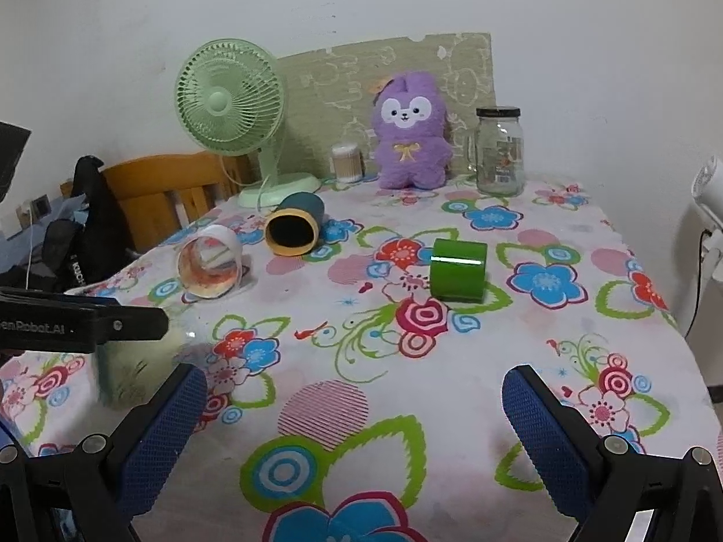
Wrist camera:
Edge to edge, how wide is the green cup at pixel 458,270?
~1.9 inches.
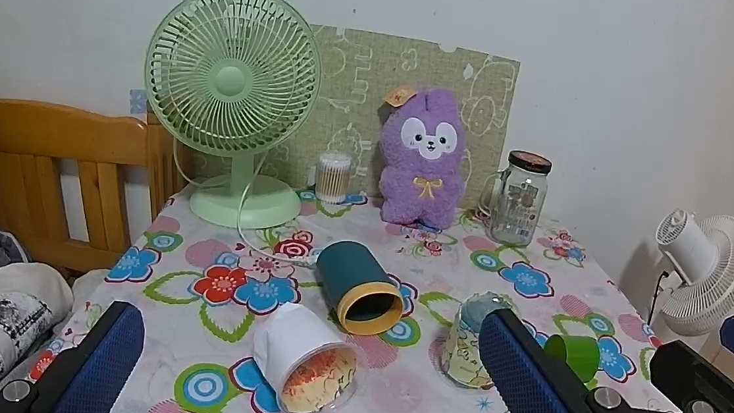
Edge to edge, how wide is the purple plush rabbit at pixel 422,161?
~5.1 inches.
